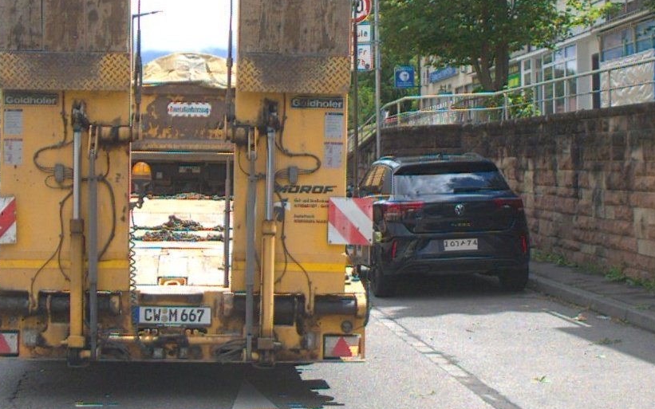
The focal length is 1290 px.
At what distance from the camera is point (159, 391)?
8688mm

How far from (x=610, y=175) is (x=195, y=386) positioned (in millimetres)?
7638

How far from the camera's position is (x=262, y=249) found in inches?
321

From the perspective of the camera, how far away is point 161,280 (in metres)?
8.52

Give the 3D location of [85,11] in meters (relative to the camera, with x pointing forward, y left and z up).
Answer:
(7.96, 1.52, 1.15)

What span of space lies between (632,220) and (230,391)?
7.04 meters

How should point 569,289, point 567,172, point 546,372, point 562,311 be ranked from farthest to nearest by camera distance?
point 567,172, point 569,289, point 562,311, point 546,372

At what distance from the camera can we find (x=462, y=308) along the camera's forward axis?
536 inches

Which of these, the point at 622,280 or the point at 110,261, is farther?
the point at 622,280

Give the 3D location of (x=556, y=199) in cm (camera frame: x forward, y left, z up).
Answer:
(1725, -298, 6)

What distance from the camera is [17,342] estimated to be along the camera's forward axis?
27.1 ft

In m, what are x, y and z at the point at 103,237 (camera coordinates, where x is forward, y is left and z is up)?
(8.06, 1.42, -0.20)

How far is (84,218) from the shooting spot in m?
7.99

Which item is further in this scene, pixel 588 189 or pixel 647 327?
pixel 588 189

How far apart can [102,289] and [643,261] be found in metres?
7.80

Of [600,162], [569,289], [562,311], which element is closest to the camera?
[562,311]

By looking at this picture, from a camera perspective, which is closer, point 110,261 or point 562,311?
point 110,261

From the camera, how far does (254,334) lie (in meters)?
8.17

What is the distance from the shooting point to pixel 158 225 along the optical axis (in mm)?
12565

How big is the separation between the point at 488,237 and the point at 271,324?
22.1ft

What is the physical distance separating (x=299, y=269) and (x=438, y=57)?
63.1 feet

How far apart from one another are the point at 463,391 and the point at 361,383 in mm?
787

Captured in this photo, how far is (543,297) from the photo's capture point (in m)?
14.4
